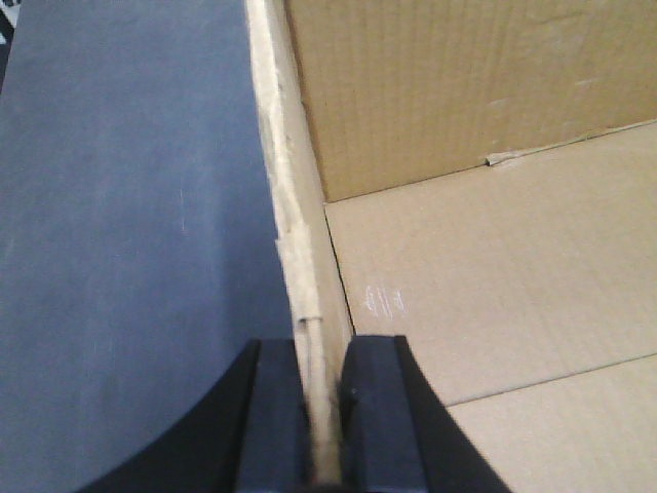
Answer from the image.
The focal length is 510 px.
- Camera-to-spot at pixel [164, 307] range? I need it in m.
- Its depth is about 0.463 meters.
- Calculate the distance from the spot at pixel [306, 254] to the open brown carton seen at [482, 258]. I need it in m.
- I get 0.231 meters.
- Please tell me the depth of the open brown carton seen at [482, 258] as seen from the camera. I need it in m.
- I'd estimate 0.307 meters.
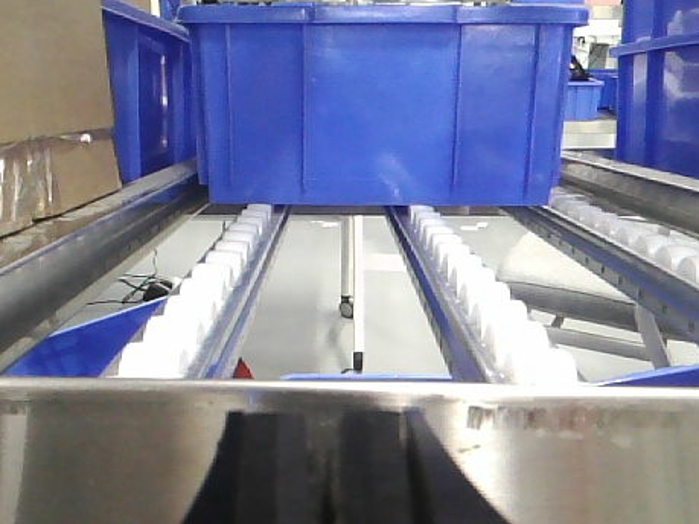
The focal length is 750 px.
- Camera-to-rail seen at [29, 482] range? I need it in m.
- Its depth is about 0.206 meters.
- Calculate the distance from the spot at pixel [373, 52] to the rail seen at [29, 482]. I need it in m.
- I get 0.530 meters.
- Please tell me the depth of the white roller tracks seen at [451, 261] as seen from the camera. I need it in m.
- I'd estimate 0.491 meters.
